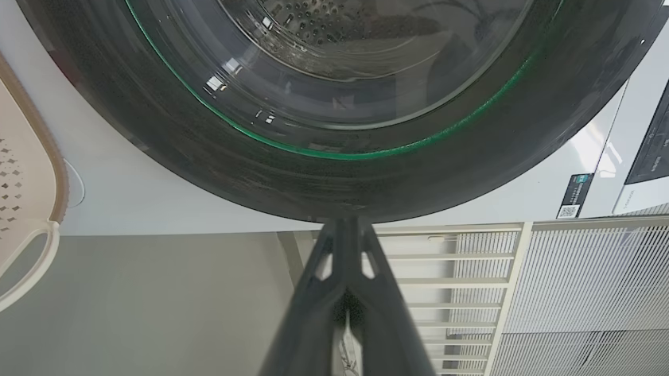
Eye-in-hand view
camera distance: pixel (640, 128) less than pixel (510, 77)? no
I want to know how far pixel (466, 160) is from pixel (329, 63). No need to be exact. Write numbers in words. eighteen centimetres
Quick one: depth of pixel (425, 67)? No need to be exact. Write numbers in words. forty-one centimetres
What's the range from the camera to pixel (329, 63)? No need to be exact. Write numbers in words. forty-two centimetres
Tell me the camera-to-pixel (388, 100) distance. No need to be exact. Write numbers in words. forty-two centimetres
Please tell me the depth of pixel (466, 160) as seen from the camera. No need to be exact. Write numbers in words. forty-one centimetres
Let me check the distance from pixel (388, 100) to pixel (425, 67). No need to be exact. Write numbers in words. five centimetres
